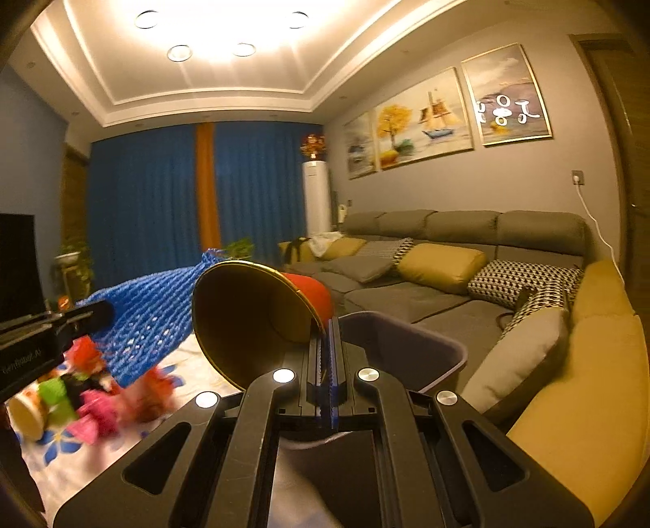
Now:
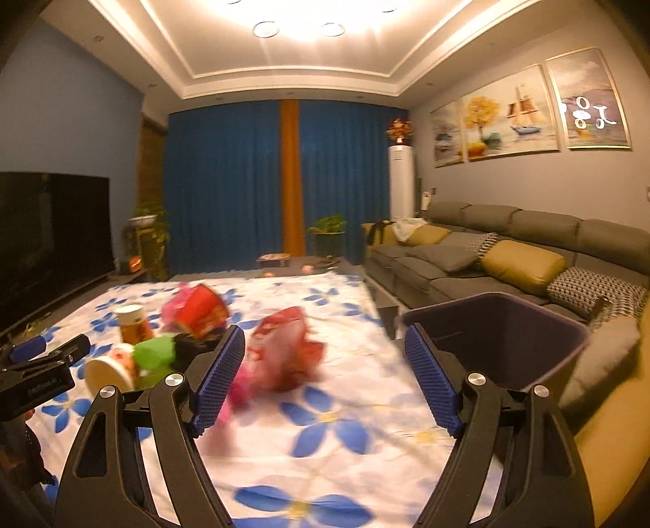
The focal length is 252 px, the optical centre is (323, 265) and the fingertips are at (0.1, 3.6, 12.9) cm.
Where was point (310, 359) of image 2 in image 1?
[162, 393]
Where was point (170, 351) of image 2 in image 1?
[61, 389]
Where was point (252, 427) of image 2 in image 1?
[119, 451]
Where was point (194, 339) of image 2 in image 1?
[77, 379]
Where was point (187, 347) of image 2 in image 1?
[70, 386]
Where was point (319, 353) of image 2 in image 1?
[170, 388]
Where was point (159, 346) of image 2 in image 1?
[54, 384]
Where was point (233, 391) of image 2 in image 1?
[102, 421]
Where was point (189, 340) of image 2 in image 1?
[72, 380]
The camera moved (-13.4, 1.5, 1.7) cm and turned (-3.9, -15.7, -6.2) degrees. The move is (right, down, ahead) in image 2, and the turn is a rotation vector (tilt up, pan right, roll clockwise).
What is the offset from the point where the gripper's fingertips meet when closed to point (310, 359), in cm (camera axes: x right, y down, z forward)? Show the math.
In image 1: (162, 393)
Lens distortion: too large to triangulate
Depth by eye ≈ 29.4 cm
Right of the camera ≈ -1.6 cm
Down from the camera ≈ 11.5 cm
From the fingertips = (right, down, depth) - fingertips = (-1.6, 11.5, 29.4) - (0.1, 3.6, 12.9) = (-1.7, 7.9, 16.5) cm
Is that point where the fingertips would close? no
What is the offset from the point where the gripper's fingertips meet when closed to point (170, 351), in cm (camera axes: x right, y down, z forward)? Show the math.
In image 1: (61, 389)
Lens distortion: too large to triangulate
Depth by eye ≈ 27.2 cm
Right of the camera ≈ -20.1 cm
Down from the camera ≈ 11.3 cm
From the fingertips = (right, down, depth) - fingertips = (-20.1, 11.3, 27.2) - (0.1, 3.6, 12.9) = (-20.2, 7.7, 14.3) cm
Is that point where the fingertips would close? no
